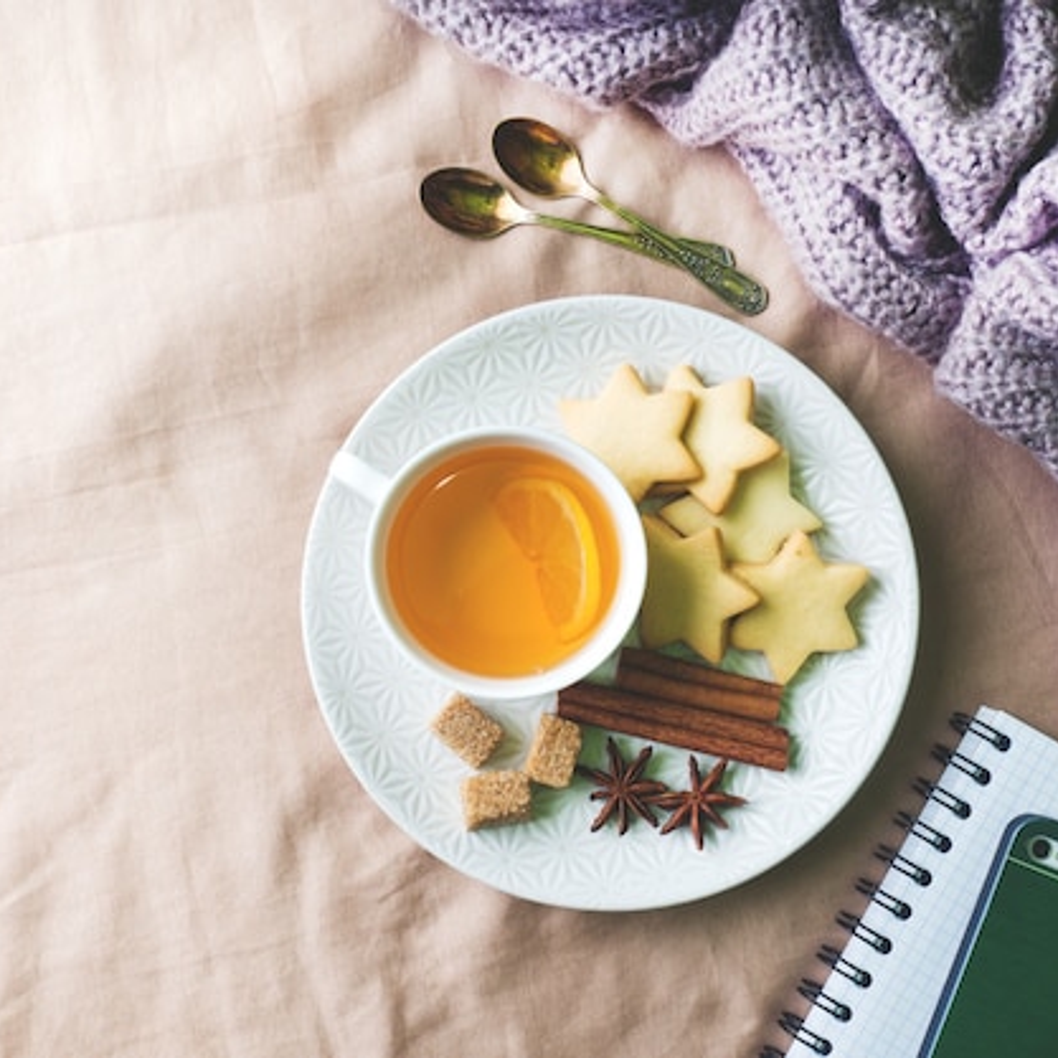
Input: Estimate depth: the white ceramic plate near x=561, y=820. A rough figure will do.
Output: 27 in.
Input: how far apart the lemon slice near x=554, y=549 and the cinnamon stick near x=676, y=724
A rough figure will do.
Output: 3 in.
Input: What's the distance to the star-shaped cookie near x=797, y=607 from the camera position? A rough figure will do.
Output: 27 in.
Input: Distance of the white teacup near x=503, y=559 from the lens? A rough figure will do.
Output: 27 in.
Input: How far off is the lemon slice near x=554, y=549 from whoever took this picture? A rough figure will do.
Output: 27 in.
Input: What's the as-the-crow-flies distance from pixel x=914, y=64 to the star-shaped cookie near x=797, y=607? A rough figure will do.
Output: 7 in.
Input: Is the cinnamon stick near x=676, y=724 less than 10 in out from the lens?
Output: No.
Input: What's the range from the camera to pixel x=914, y=64? A rough figure will do.
Output: 26 in.
